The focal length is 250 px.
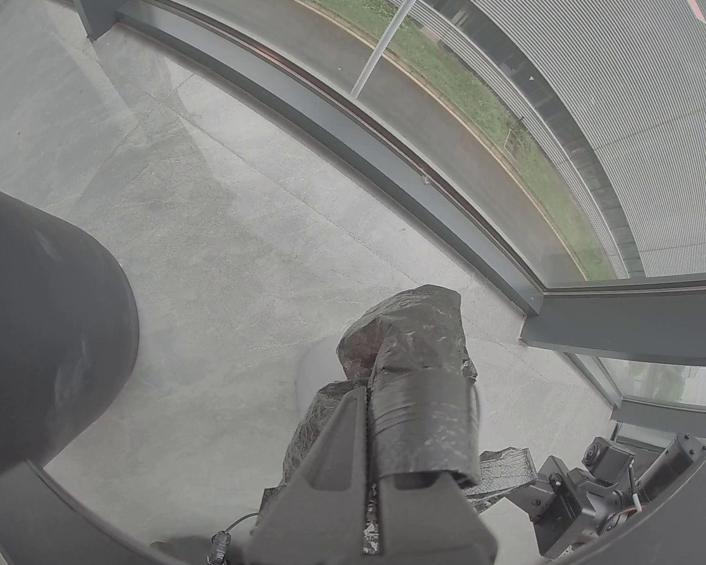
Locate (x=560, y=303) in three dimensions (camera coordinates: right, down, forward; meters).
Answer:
(0.559, 0.067, 0.550)

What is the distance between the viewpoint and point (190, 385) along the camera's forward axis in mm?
372

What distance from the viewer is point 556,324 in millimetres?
536

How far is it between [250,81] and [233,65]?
51mm

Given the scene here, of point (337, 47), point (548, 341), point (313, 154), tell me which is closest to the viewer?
point (337, 47)

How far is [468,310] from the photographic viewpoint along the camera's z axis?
1.839 feet

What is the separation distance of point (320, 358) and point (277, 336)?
0.084 metres

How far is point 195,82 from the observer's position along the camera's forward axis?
360 mm

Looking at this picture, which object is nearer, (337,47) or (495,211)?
(337,47)

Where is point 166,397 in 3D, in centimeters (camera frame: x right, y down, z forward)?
(-32.2, 20.2, 35.7)

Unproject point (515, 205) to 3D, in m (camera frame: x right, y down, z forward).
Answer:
(0.335, -0.155, 0.441)

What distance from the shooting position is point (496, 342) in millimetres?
593

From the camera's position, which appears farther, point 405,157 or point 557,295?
point 557,295

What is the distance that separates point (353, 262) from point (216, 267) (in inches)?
9.50

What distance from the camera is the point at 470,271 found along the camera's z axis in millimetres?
561

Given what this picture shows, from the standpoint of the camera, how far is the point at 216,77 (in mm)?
371

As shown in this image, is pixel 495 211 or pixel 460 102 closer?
pixel 460 102

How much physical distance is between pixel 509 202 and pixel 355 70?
39.4 centimetres

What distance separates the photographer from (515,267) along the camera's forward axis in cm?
55.6

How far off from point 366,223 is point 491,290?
370 mm

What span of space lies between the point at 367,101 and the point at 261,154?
22.0 cm

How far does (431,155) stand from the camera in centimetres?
44.3

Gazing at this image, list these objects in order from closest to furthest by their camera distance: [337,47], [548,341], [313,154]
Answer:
[337,47]
[313,154]
[548,341]
